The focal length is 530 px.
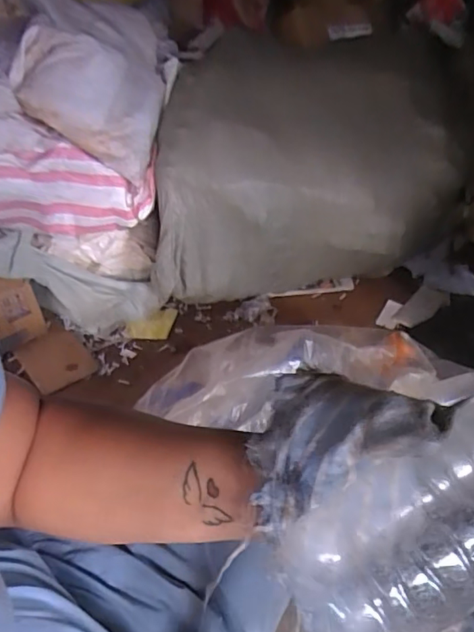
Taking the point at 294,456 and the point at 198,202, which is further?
the point at 198,202

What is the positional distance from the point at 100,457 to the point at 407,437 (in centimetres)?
19.2

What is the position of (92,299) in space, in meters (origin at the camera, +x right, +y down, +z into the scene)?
(-0.361, -0.025, 1.434)

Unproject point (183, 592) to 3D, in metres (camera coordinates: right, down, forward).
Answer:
(-0.046, 0.250, 0.447)

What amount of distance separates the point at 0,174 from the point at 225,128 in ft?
1.557

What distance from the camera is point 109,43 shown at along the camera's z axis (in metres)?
1.275

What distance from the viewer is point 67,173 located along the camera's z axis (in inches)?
48.90

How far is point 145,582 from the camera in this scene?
1.466ft

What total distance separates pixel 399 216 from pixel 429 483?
116.9 centimetres

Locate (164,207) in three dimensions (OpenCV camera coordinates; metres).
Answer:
(-0.154, -0.229, 1.280)

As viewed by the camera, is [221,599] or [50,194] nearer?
[221,599]

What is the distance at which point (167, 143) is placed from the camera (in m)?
1.293

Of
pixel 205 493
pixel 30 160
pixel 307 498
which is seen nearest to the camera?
pixel 307 498

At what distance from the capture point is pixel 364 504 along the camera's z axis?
21.1 centimetres

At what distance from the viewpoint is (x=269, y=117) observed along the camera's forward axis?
4.195 feet

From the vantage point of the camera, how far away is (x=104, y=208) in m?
1.279

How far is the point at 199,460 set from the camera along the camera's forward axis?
0.891 feet

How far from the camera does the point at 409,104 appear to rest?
1.301 meters

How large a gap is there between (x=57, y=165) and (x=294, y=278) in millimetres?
598

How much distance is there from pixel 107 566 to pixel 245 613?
14.7 centimetres

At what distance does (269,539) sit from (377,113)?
127.0cm

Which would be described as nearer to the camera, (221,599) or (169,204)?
(221,599)

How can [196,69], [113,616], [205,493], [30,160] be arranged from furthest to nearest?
[196,69], [30,160], [113,616], [205,493]
